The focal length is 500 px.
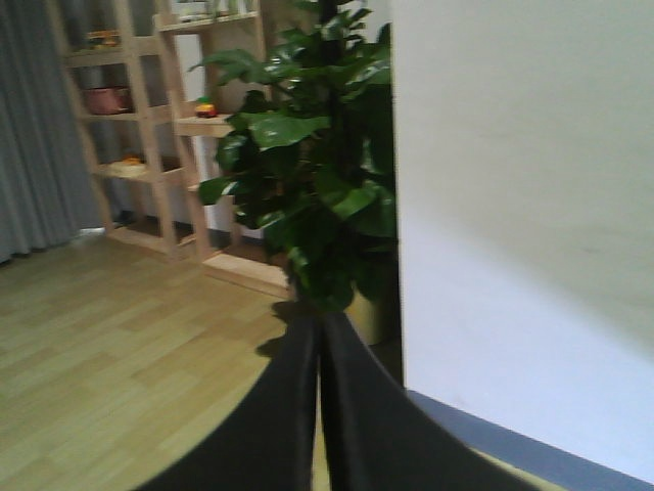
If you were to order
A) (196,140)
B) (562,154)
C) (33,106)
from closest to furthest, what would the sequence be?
(562,154), (196,140), (33,106)

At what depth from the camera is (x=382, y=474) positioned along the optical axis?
0.198 ft

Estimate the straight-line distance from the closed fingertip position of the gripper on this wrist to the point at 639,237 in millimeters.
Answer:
1081

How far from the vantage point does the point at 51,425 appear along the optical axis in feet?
4.376

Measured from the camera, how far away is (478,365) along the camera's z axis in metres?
1.348

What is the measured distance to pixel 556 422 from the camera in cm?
125.7

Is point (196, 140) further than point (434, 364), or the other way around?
point (196, 140)

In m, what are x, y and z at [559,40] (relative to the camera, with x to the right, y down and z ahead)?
(0.467, -0.354, 0.986)

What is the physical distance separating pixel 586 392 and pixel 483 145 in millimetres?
615

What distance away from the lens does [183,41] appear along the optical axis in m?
2.572

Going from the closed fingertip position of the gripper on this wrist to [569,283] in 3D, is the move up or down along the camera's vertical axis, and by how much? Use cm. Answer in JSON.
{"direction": "down", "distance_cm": 10.1}

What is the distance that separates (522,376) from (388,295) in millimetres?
622

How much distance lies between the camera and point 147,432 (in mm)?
1260

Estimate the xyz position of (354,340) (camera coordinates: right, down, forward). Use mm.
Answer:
(7, 23, 101)

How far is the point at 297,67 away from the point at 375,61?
0.321 m

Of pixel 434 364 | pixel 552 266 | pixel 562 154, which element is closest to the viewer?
pixel 562 154

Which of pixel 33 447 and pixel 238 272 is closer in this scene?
pixel 33 447

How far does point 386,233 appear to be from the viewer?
149.9 centimetres

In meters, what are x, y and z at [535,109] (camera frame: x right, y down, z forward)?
(0.451, -0.234, 1.051)

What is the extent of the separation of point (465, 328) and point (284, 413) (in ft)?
4.403

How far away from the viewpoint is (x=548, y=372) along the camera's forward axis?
1223 millimetres

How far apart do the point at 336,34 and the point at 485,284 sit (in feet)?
3.270

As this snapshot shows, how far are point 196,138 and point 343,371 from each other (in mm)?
2808

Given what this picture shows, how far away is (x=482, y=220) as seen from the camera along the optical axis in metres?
1.201

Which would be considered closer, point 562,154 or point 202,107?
point 562,154

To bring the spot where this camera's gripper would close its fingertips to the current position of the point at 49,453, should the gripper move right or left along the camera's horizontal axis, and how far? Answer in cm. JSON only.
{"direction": "left", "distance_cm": 64.5}

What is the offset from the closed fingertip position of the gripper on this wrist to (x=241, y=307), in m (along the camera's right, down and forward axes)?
(-0.348, 0.356, 2.217)
